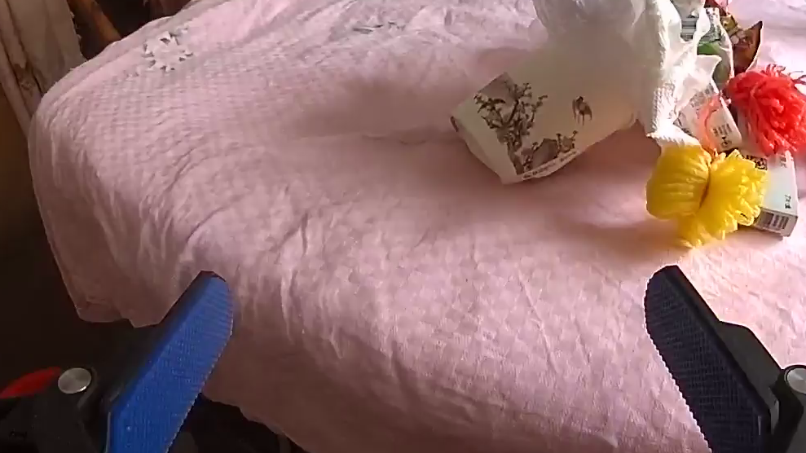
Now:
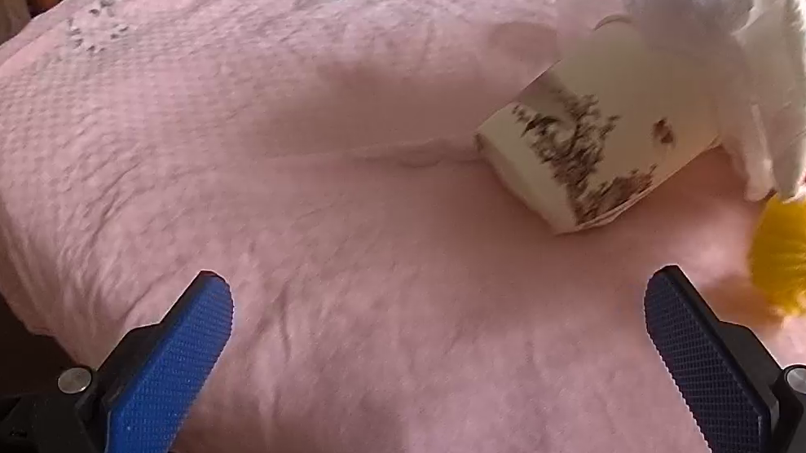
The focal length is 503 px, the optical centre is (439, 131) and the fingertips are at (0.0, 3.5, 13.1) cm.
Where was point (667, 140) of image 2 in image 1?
[585, 112]
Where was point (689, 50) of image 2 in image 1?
[583, 42]
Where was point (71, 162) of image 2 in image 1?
[152, 142]
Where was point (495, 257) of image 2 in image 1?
[458, 196]
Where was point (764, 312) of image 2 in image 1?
[675, 245]
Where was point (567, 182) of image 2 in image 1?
[507, 141]
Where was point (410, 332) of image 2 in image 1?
[389, 236]
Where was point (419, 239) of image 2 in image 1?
[405, 184]
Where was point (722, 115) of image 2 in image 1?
[633, 94]
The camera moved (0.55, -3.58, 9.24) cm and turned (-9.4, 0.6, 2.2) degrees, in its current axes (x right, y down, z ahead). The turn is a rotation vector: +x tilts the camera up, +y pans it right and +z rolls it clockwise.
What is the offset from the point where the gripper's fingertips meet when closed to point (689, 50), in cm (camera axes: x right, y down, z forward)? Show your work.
Match in image 1: (583, 42)
Lens distortion: too large to triangulate
Depth by eye ~ 15.6 cm
Right of the camera ~ 8.6 cm
Down from the camera ~ -2.8 cm
From the fingertips = (right, down, depth) - fingertips = (8.6, -2.8, 15.6) - (0.0, 3.5, 13.1) = (8.6, -6.3, 2.5) cm
Between the fingers? no
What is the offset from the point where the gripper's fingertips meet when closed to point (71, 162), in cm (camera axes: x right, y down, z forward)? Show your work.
Match in image 1: (152, 142)
Lens distortion: too large to triangulate
Depth by eye ~ 19.5 cm
Right of the camera ~ -17.8 cm
Down from the camera ~ 1.5 cm
From the fingertips = (right, down, depth) - fingertips = (-17.8, 1.5, 19.5) - (0.0, 3.5, 13.1) = (-17.8, -2.0, 6.4) cm
Between the fingers? no
